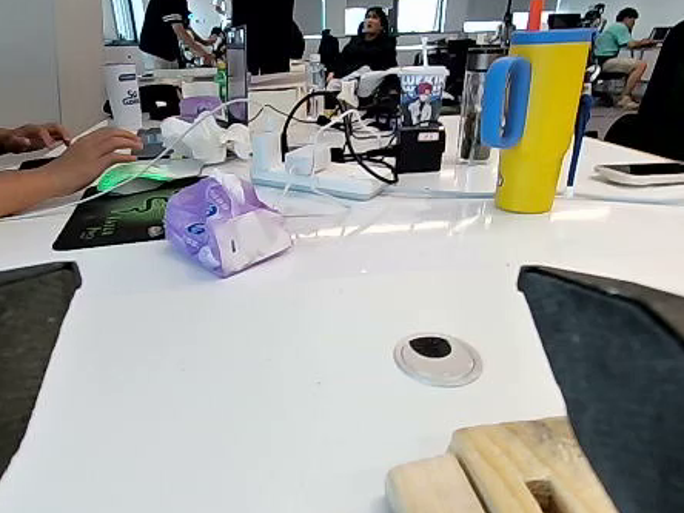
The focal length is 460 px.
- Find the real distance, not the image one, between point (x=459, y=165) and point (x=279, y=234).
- about 46.0 cm
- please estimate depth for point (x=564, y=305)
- about 8.2 cm
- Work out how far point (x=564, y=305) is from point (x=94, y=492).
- about 24.9 cm
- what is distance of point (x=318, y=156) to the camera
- about 71.6 cm
